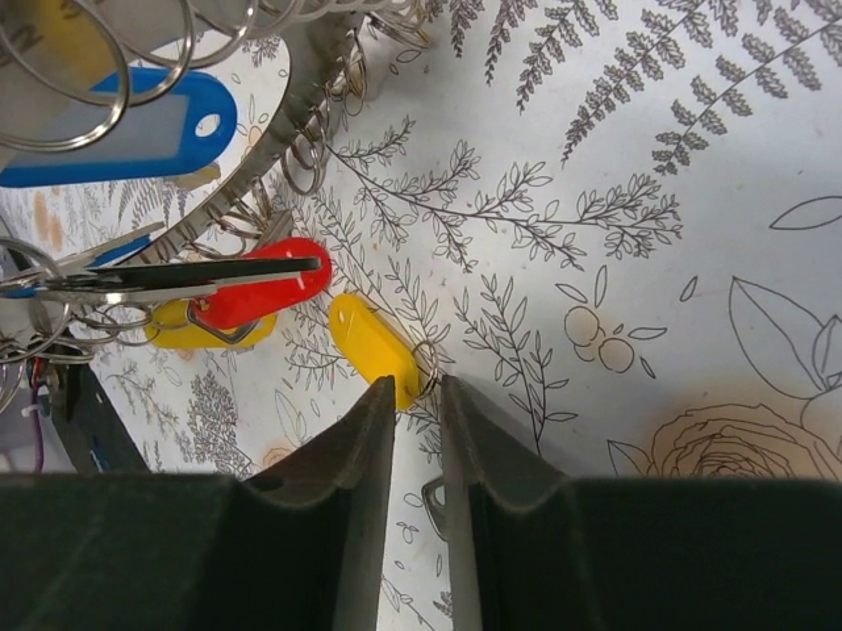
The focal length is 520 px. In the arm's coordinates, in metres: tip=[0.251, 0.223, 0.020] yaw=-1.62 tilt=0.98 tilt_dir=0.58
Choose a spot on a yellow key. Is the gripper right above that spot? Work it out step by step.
Yellow key: pixel (375, 351)
Going straight down, the gripper lands at: (438, 381)
Offset right in the picture ~ -0.020 m
Offset up in the picture ~ 0.007 m
Picture right, in the arm's axes = (cos(yaw), sin(yaw)) = (cos(-1.62), sin(-1.62)) = (-0.049, -0.999)
Picture up, in the arm's axes = (-sin(yaw), cos(yaw)) = (0.999, -0.049)
Move = offset right * picture right + offset up * picture up = -0.020 * (-0.049, -0.999) + 0.007 * (0.999, -0.049) = (0.008, 0.020) m
New position = tip + move = (0.251, 0.223) + (0.008, 0.020) = (0.259, 0.243) m
Length of the move = sqrt(0.008**2 + 0.020**2) = 0.022 m
Lined up (within 0.02 m)? 0.022 >= 0.02, so no
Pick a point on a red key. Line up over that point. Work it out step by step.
Red key: pixel (232, 308)
Going straight down, the gripper lands at: (438, 381)
Offset right in the picture ~ -0.065 m
Offset up in the picture ~ 0.020 m
Picture right, in the arm's axes = (cos(yaw), sin(yaw)) = (cos(-1.62), sin(-1.62)) = (-0.049, -0.999)
Picture up, in the arm's axes = (-sin(yaw), cos(yaw)) = (0.999, -0.049)
Move = offset right * picture right + offset up * picture up = -0.065 * (-0.049, -0.999) + 0.020 * (0.999, -0.049) = (0.023, 0.064) m
New position = tip + move = (0.251, 0.223) + (0.023, 0.064) = (0.274, 0.287) m
Length of the move = sqrt(0.023**2 + 0.064**2) = 0.068 m
Lined up before the move (within 0.02 m)? 0.068 >= 0.02, so no
